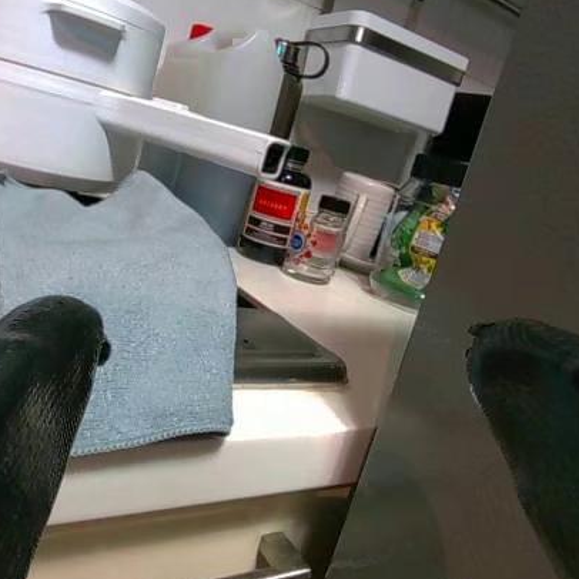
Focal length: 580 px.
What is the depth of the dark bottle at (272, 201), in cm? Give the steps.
Actual size ≈ 6.3 cm
Opposite edges: (252, 195), (305, 212)
Apparent size = √((305 − 252)² + (212 − 195)²) = 56 px
Depth = focal length × actual size ÷ apparent size = 580 × 6.3 ÷ 56 = 65.2 cm
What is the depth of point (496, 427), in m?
0.09
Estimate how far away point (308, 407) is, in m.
0.32
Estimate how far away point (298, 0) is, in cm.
84.4
